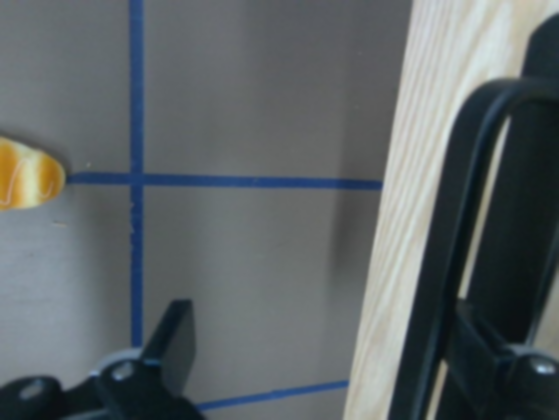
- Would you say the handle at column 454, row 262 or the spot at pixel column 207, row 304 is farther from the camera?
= spot at pixel column 207, row 304
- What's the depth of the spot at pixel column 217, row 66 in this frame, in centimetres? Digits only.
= 35.5
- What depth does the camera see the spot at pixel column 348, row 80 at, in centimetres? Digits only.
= 40.0
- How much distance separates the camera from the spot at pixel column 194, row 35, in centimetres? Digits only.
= 34.4
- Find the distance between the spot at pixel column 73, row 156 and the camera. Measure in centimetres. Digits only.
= 33.7
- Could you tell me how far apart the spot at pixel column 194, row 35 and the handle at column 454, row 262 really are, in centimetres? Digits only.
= 30.3
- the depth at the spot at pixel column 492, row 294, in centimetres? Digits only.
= 14.7
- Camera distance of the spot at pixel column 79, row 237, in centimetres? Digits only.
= 35.5
